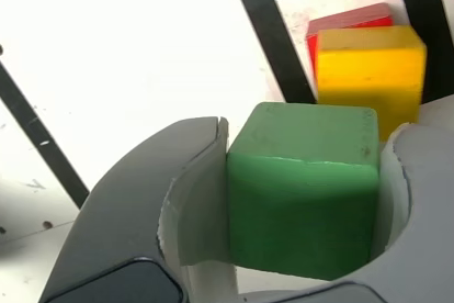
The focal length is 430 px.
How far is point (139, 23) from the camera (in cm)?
26.1
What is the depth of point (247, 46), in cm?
25.4
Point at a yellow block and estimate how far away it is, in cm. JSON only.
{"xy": [367, 67], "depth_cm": 16.5}
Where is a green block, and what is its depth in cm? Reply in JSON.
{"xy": [302, 160], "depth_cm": 10.5}
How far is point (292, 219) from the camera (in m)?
0.11
